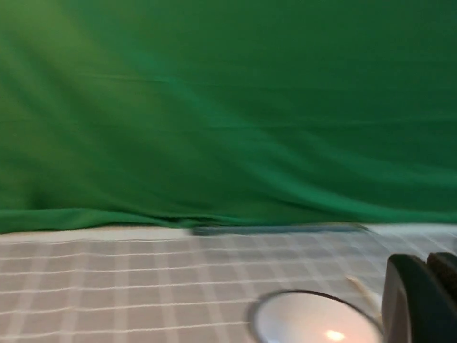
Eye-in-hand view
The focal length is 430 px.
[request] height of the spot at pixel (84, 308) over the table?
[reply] ~0.0 cm
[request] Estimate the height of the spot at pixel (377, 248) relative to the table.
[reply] ~0.0 cm
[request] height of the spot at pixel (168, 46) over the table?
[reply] ~25.7 cm
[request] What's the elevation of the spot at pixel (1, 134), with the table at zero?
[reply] ~12.7 cm
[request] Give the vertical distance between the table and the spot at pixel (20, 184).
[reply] ~5.9 cm
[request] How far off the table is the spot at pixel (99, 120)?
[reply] ~15.3 cm
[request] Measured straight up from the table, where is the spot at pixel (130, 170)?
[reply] ~8.2 cm
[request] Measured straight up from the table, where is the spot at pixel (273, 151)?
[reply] ~11.7 cm
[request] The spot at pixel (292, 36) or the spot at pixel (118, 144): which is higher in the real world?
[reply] the spot at pixel (292, 36)
